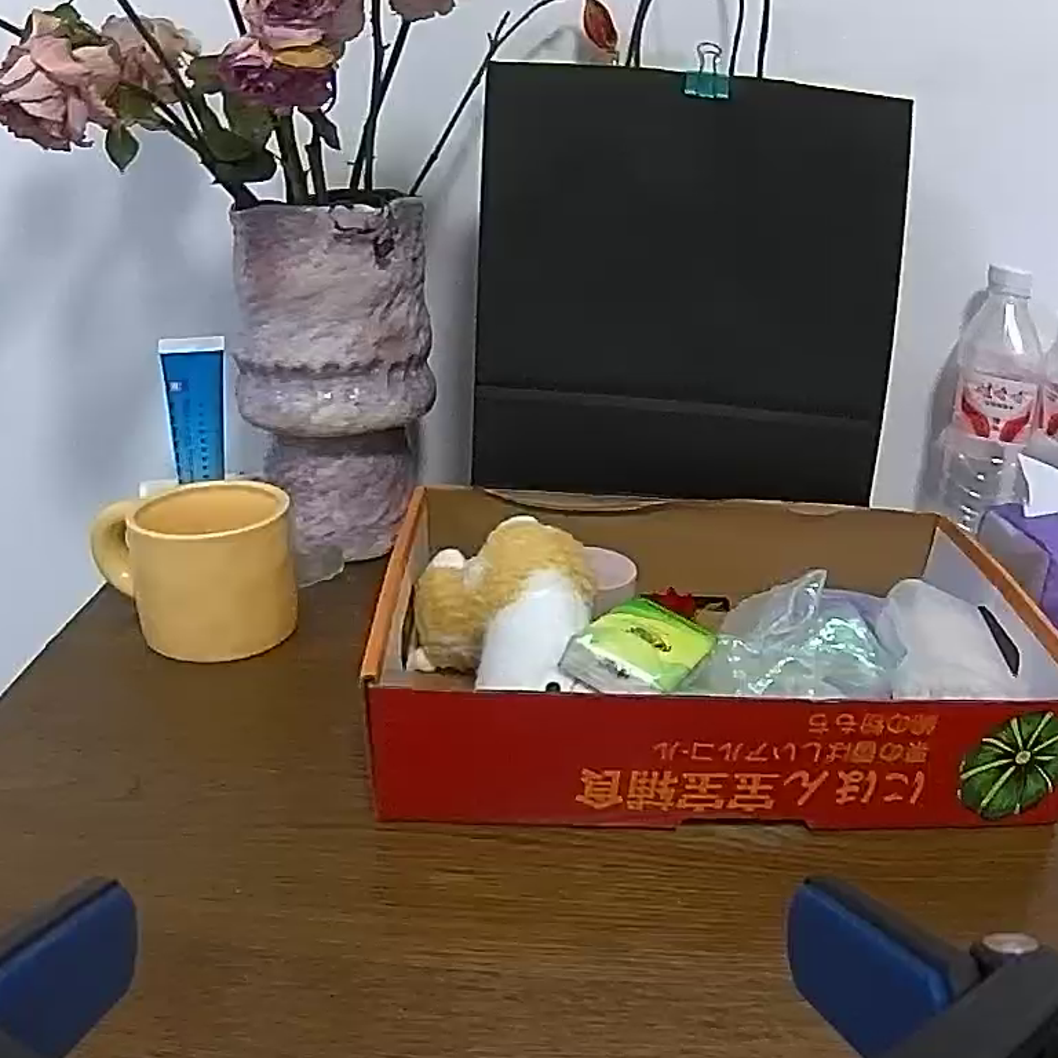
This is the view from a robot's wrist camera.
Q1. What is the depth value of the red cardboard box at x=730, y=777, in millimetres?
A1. ~419 millimetres

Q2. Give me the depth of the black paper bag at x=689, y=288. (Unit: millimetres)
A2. ~571 millimetres

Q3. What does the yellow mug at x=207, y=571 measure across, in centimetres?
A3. ~9.2 centimetres

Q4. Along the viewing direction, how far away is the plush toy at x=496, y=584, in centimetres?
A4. ~48.5 centimetres

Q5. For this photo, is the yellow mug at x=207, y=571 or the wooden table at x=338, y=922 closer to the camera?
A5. The wooden table

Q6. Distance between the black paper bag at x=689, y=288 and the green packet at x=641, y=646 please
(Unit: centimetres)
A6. ~24.7 centimetres

